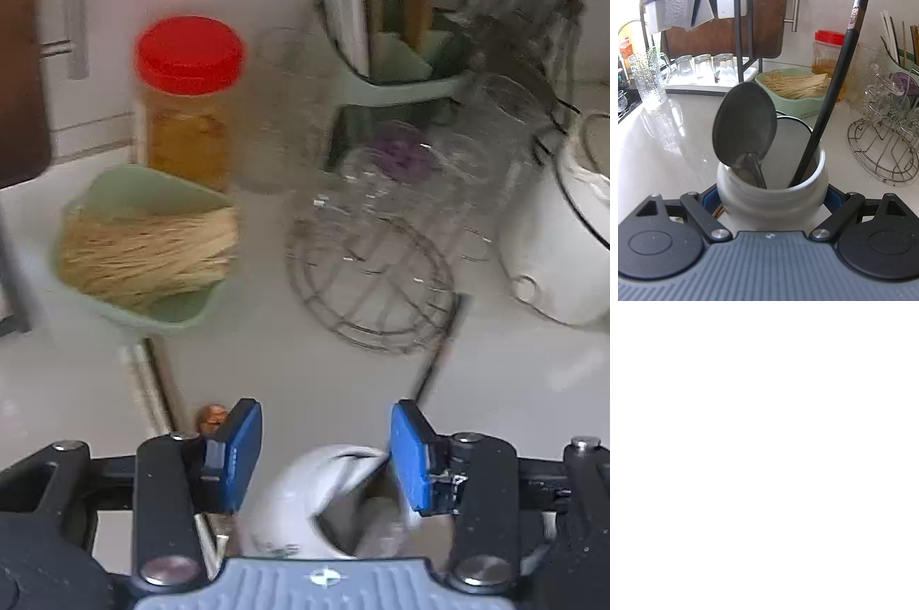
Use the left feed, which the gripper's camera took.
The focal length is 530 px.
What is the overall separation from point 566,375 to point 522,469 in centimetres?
50.8

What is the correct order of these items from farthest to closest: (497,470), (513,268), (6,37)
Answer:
1. (513,268)
2. (6,37)
3. (497,470)

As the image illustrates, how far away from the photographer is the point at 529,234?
531 mm

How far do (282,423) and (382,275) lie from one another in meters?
0.188

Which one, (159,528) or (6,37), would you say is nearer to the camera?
(159,528)

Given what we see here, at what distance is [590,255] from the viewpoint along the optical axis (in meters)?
0.471

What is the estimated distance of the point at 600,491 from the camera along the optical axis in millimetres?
75

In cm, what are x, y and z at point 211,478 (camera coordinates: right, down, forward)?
(-1.8, 3.3, 9.7)

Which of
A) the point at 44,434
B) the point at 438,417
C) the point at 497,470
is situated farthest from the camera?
the point at 438,417

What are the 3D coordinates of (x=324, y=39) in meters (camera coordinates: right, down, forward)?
(0.016, -0.249, 0.458)

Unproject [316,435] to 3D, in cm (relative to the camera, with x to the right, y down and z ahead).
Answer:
(0.9, 10.8, 43.6)

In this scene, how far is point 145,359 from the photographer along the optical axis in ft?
1.401

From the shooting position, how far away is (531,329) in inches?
21.77

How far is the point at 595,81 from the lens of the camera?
3.066 ft

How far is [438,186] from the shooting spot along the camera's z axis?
47.7 centimetres

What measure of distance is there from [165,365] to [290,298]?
134 mm

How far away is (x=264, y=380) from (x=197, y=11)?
331 mm

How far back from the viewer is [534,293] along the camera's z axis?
53.1 centimetres

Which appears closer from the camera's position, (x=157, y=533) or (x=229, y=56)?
(x=157, y=533)

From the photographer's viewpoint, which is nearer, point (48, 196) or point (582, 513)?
point (582, 513)

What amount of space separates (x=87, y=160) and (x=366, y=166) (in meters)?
0.299

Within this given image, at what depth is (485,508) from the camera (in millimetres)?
75

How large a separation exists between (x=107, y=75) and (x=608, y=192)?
1.547 ft
